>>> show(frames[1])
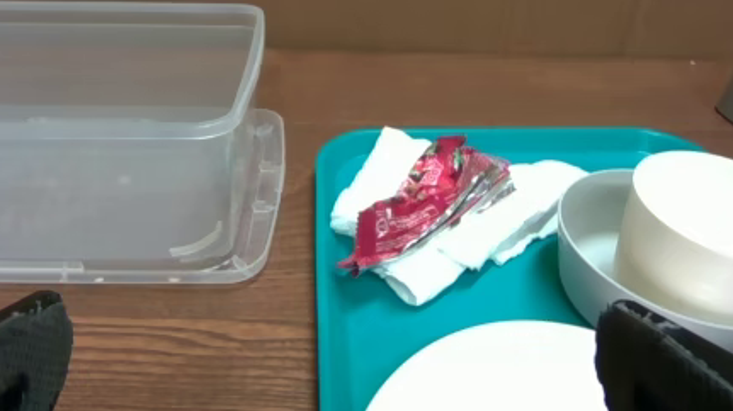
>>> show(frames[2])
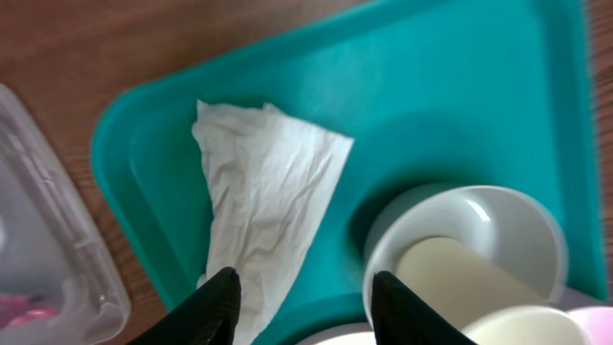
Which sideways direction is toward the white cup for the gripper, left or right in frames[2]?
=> Right
